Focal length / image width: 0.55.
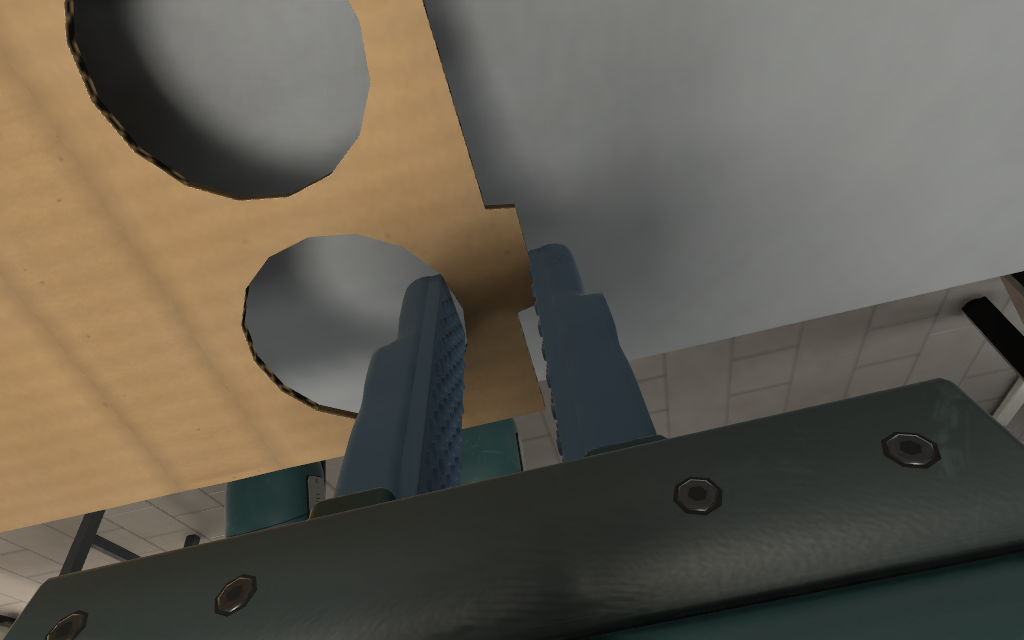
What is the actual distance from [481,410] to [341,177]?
7.7cm

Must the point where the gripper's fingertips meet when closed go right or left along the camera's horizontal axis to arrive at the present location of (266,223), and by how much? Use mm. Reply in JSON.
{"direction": "left", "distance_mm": 54}

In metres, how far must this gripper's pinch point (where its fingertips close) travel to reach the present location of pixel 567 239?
0.06

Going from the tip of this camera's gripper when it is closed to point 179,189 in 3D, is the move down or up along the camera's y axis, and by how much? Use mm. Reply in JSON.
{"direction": "up", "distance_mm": 23}

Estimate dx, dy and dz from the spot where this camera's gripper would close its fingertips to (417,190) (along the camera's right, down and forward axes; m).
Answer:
(-0.018, -0.023, -0.019)

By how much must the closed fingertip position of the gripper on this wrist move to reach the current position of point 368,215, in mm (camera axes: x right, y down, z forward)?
(-30, -18, -16)

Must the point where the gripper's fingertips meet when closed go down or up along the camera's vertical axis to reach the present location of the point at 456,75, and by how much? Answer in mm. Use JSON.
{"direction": "up", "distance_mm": 59}

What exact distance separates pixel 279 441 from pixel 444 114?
0.11 m

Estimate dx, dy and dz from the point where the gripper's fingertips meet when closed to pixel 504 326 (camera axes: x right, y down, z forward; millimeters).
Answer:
(2, 9, 2)

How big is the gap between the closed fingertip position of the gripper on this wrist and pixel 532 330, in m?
0.08

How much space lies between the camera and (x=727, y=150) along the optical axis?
0.18 m

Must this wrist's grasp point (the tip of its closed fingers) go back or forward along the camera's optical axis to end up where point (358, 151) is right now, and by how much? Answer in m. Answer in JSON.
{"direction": "back", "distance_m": 0.024}

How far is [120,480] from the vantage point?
17.9 cm

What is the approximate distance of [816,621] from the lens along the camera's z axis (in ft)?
0.15

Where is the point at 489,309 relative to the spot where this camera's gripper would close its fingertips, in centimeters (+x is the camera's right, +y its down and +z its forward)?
(-0.2, 0.4, -0.1)

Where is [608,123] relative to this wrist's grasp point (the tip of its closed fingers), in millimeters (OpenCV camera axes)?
(33, -51, 19)

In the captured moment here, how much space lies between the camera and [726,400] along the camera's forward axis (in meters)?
1.90

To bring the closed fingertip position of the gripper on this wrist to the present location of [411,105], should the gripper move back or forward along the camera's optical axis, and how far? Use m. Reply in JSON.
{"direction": "back", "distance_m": 0.029}

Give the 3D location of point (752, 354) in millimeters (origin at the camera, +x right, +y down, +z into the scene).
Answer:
(724, 104, 1733)

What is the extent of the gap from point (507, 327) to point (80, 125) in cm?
10.6
